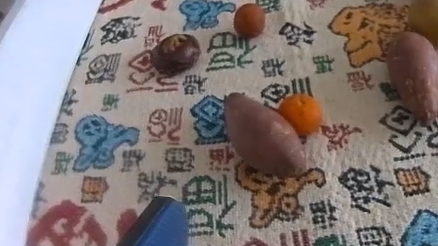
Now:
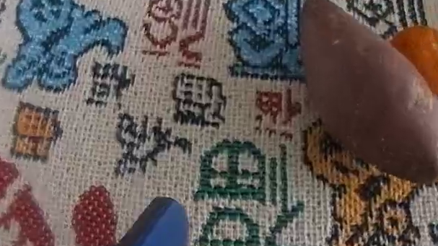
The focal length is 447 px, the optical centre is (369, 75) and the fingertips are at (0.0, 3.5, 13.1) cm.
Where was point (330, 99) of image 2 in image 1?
[241, 147]
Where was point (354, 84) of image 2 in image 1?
[253, 136]
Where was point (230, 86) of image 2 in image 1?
[196, 150]
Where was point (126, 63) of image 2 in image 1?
[140, 148]
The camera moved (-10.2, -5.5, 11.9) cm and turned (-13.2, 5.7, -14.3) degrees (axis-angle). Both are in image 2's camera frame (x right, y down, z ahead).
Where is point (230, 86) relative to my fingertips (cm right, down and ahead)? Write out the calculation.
Match in image 1: (196, 150)
Lens distortion: significant, but it mostly cancels in the depth
Without the rotation = (196, 150) rotated by (13.2, -5.7, 14.3) degrees = (142, -4)
Parallax in y = -4 - 86 = -90 px
Pixels from centre = -4 - 75 = -79 px
Depth = (focal length × move down - pixels from centre × move ahead) / parallax = (447 × (-5.5) - (-79) × 11.9) / (-90) = (-2458.5 - (-940.1)) / (-90) = -1518.4 / (-90) = 16.9 cm
Right of the camera = (x - centre x) × depth / focal length = (230 - 369) × 16.9 / 447 = -5.3 cm
Down from the camera = (y - centre y) × depth / focal length = (86 - 75) × 16.9 / 447 = 0.4 cm
Offset = (right, down, depth) - fingertips = (-5.3, 0.4, 16.9) - (0.0, 3.5, 13.1) = (-5.3, -3.1, 3.8) cm
Between the fingers? no
